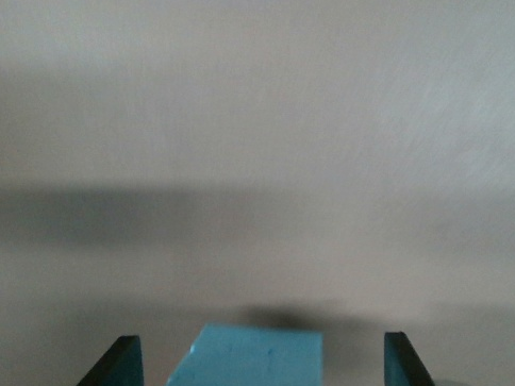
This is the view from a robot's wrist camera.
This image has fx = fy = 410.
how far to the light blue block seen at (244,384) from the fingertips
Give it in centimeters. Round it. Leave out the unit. 2
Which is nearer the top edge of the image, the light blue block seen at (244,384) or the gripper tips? the gripper tips
